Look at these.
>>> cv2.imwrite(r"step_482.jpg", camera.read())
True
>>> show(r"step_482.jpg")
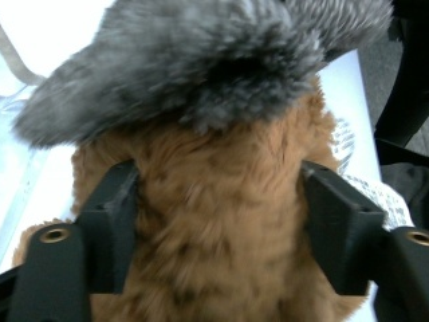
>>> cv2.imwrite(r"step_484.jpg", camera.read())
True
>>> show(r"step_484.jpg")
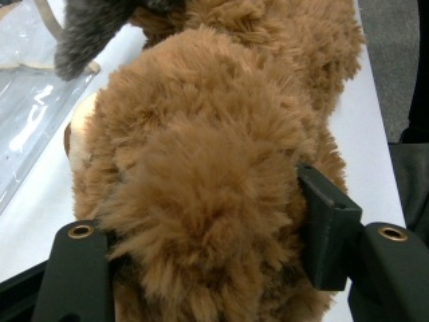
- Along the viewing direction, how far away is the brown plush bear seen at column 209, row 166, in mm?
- 71 millimetres.
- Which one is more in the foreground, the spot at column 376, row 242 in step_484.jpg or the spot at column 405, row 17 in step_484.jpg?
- The spot at column 376, row 242 in step_484.jpg.
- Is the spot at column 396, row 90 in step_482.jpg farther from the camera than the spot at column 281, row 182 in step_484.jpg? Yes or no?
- Yes.
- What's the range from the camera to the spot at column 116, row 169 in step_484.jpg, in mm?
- 83 millimetres.
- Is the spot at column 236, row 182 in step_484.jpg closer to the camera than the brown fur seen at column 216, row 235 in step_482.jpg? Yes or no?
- Yes.
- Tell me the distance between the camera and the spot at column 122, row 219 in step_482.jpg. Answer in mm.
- 75 millimetres.
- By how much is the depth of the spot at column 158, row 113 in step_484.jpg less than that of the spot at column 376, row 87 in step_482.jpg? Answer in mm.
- 1022 millimetres.
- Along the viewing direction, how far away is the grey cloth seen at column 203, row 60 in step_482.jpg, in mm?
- 86 millimetres.
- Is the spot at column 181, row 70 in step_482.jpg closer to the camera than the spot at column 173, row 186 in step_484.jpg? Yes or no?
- No.
